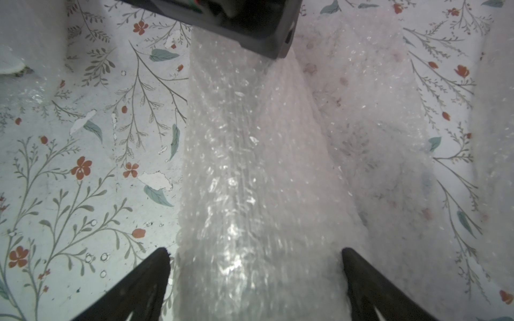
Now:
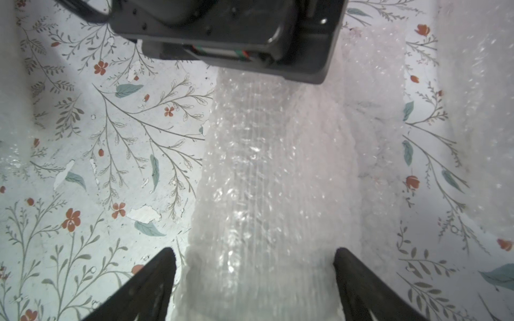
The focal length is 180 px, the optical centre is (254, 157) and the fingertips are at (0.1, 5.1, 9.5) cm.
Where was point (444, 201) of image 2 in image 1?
[455, 241]
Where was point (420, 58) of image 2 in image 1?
[455, 98]
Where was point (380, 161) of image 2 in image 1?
[398, 187]
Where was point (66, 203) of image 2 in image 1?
[79, 151]
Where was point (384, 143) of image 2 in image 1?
[406, 170]
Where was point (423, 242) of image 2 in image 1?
[427, 275]
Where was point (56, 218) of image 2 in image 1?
[66, 162]
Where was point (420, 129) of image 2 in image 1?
[443, 165]
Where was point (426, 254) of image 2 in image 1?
[428, 289]
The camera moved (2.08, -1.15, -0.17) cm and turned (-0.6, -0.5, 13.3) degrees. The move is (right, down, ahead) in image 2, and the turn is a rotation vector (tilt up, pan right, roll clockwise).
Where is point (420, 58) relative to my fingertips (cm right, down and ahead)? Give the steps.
Match in image 1: (455, 98)
Lens distortion: small
With the camera's turn undone = (455, 98) rotated by (0.6, 0.5, -13.3) degrees = (440, 50)
Shift in x = 440 − 420 = 20 px
Pixels from centre = 440 − 254 = 186 px
Depth = (focal length × move right − pixels from centre × move ahead) ÷ shift = (180 × 2.08 − 186 × (-0.17)) ÷ 20 = (374.4 − (-31.62)) ÷ 20 = 406.02 ÷ 20 = 20.3 cm
Right of the camera ≈ 18.8 cm
Down from the camera ≈ -10.4 cm
From the fingertips = (right, down, depth) − fingertips = (18.8, -10.4, 20.3) − (0.1, 5.1, 9.5) = (18.7, -15.5, 10.8) cm
Between the fingers? no
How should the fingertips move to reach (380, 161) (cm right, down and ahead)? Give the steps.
Match in image 1: (398, 187)
Lens distortion: small
With the camera's turn undone = (398, 187) rotated by (0.6, 0.5, -13.3) degrees = (403, 151)
Shift in x = 403 − 380 = 23 px
Pixels from centre = 403 − 254 = 149 px
Depth = (focal length × move right − pixels from centre × move ahead) ÷ shift = (180 × 2.08 − 149 × (-0.17)) ÷ 23 = (374.4 − (-25.33)) ÷ 23 = 399.73 ÷ 23 = 17.4 cm
Right of the camera = (x − centre x) × depth ÷ focal length = (380 − 254) × 17.4 ÷ 180 = 12.2 cm
Down from the camera = (y − centre y) × depth ÷ focal length = (161 − 157) × 17.4 ÷ 180 = 0.4 cm
From the fingertips = (right, down, depth) − fingertips = (12.2, 0.4, 17.4) − (0.1, 5.1, 9.5) = (12.1, -4.7, 7.9) cm
Between the fingers? no
